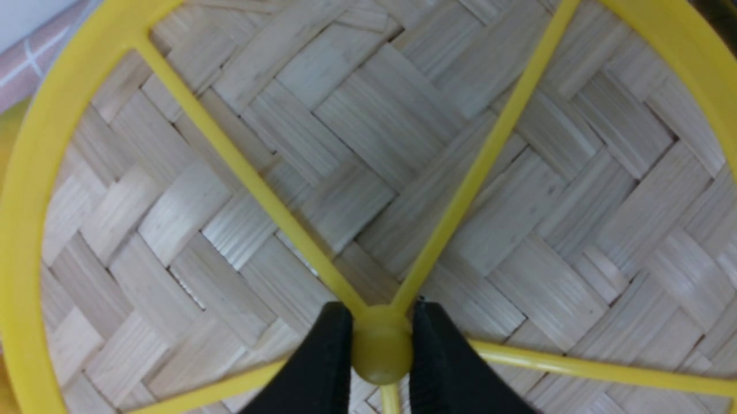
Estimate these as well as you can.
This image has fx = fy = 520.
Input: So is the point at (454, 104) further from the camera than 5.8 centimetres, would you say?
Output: yes
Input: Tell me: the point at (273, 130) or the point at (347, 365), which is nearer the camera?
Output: the point at (347, 365)
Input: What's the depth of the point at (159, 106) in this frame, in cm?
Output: 14.0 centimetres
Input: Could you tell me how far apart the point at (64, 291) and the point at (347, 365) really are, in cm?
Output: 9.0 centimetres
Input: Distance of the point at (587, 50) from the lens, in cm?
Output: 12.9 centimetres
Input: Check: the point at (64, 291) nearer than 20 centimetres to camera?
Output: yes
